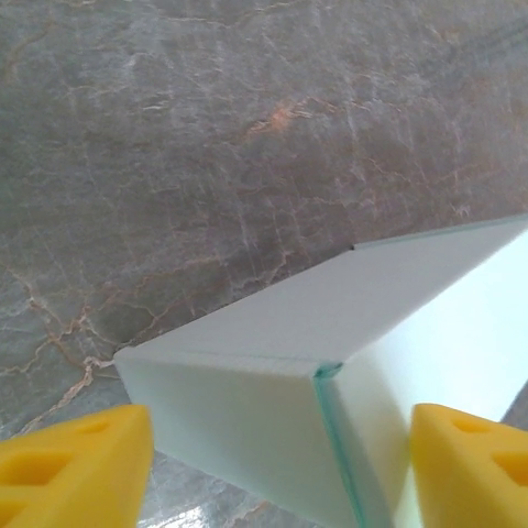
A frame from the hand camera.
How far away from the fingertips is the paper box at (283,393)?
0.8 centimetres.
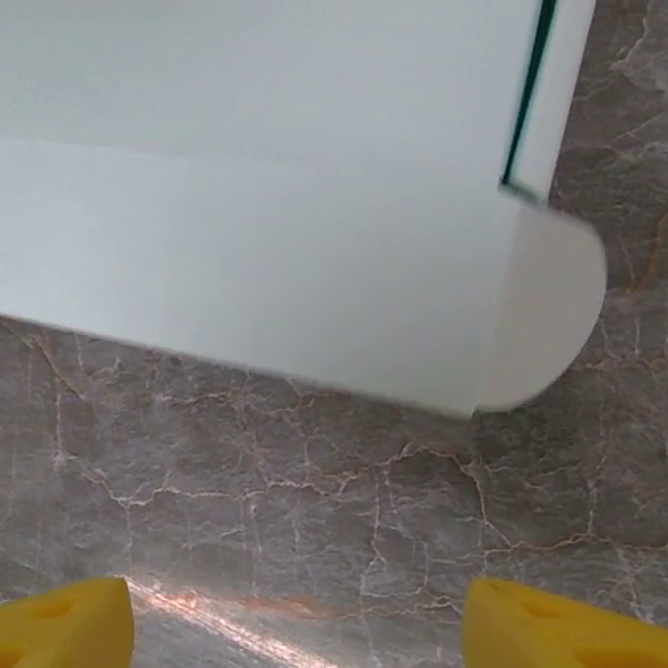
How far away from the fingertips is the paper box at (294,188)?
7.6 centimetres.
